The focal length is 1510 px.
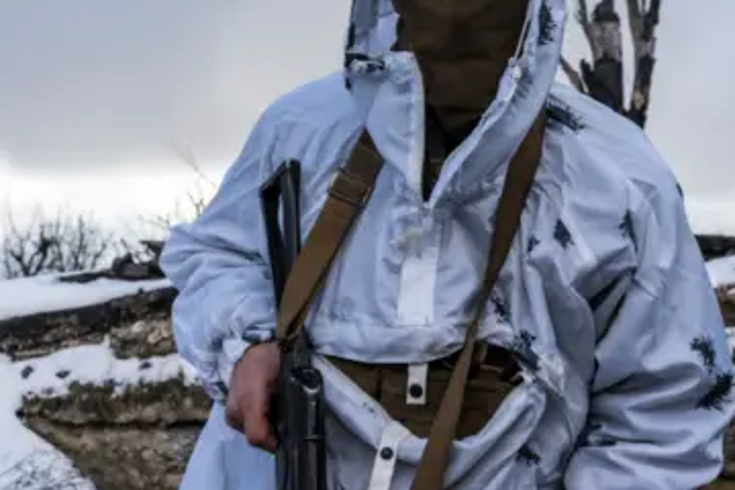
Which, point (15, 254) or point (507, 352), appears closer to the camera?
point (507, 352)

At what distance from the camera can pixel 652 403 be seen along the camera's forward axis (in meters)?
1.97

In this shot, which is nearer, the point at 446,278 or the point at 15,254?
the point at 446,278

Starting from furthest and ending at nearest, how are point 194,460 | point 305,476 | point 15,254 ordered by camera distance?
1. point 15,254
2. point 194,460
3. point 305,476

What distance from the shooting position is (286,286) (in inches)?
78.4

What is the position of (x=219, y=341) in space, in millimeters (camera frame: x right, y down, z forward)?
(-202, 133, 2083)

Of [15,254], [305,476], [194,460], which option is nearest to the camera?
[305,476]

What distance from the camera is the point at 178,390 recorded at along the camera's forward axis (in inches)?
317

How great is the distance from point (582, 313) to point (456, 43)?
40cm

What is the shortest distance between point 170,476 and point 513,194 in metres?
6.39

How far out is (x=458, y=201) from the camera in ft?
6.41

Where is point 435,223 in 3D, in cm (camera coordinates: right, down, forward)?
(9, -3, 196)

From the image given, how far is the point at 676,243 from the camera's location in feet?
6.62

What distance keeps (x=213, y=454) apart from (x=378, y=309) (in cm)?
38

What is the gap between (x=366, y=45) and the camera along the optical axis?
2.15 meters

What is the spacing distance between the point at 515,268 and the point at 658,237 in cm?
21

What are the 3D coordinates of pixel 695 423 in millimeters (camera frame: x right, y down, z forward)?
(436, 238, 1986)

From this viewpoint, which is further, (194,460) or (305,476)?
(194,460)

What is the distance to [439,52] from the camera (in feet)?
6.67

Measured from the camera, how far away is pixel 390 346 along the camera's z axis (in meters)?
1.92

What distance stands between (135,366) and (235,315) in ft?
20.6

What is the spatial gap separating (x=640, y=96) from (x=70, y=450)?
808cm

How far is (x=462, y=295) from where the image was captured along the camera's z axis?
1933 mm
